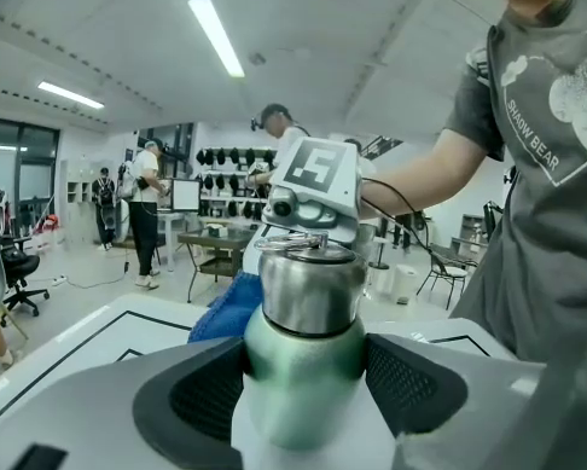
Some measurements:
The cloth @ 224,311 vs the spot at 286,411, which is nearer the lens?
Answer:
The spot at 286,411 is in front.
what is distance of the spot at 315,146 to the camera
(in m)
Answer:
Around 0.176 m.
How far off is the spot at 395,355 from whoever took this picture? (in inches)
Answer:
2.4 in.
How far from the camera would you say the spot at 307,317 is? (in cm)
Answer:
Approximately 6.7 cm.
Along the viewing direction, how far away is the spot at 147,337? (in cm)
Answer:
About 16.9 cm from the camera.
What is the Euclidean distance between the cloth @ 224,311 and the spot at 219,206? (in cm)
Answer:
Roughly 321.7 cm.
